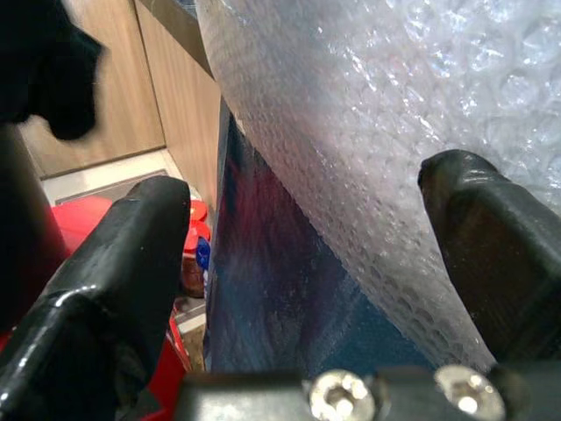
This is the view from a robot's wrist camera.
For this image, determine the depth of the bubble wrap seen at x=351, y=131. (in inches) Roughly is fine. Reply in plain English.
The bubble wrap seen at x=351, y=131 sits 5 in from the camera.

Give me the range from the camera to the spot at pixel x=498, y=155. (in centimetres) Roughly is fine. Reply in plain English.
The camera is separated from the spot at pixel x=498, y=155 by 9 cm.

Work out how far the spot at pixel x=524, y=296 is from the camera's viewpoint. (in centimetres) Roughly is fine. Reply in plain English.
The spot at pixel x=524, y=296 sits 6 cm from the camera.

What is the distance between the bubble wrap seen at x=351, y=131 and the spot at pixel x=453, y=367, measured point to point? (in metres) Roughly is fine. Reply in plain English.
A string stretched from the bubble wrap seen at x=351, y=131 to the spot at pixel x=453, y=367 would measure 0.09 m.

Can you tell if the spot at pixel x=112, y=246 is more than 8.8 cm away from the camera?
Nope.

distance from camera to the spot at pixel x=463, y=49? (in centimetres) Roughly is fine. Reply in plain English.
Looking through the camera, the spot at pixel x=463, y=49 is about 9 cm away.

